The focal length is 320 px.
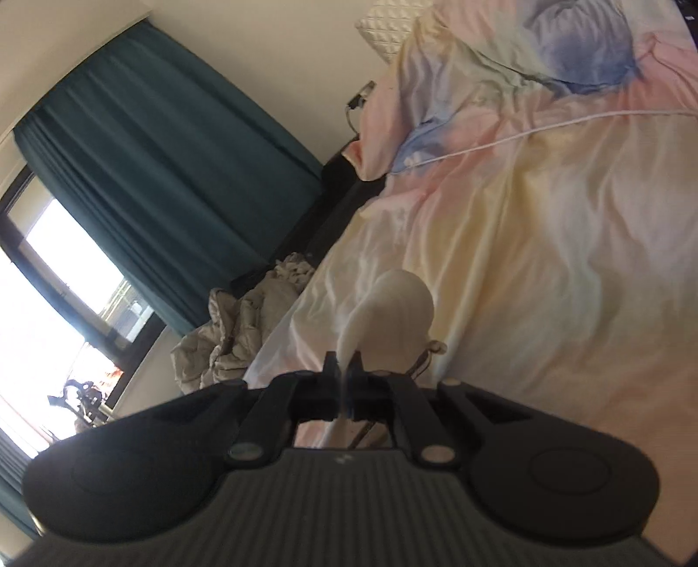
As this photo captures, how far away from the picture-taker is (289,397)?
8.1 cm

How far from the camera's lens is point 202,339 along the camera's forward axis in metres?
1.330

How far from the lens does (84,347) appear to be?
141.1 cm

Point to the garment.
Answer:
(402, 305)

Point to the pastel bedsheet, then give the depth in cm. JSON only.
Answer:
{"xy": [545, 227], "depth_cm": 30.9}

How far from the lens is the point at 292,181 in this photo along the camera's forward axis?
1823 mm

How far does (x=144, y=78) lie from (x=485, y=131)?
1.917 metres

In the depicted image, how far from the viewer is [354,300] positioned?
55.4 cm

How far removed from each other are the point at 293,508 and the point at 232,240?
1673mm

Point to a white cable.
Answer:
[523,134]

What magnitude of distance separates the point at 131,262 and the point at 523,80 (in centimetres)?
165.6

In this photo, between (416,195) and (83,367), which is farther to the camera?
(83,367)

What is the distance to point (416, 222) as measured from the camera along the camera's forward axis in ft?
1.793

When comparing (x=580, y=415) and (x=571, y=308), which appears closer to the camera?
(x=580, y=415)

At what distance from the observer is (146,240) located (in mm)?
1403

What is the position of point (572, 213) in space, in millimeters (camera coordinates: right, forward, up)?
(226, 258, 67)

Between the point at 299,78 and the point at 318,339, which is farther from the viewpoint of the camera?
the point at 299,78

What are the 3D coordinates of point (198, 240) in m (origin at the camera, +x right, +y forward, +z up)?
(-0.735, 1.546, 0.207)

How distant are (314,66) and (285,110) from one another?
16.83 inches

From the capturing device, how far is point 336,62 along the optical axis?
118.3cm
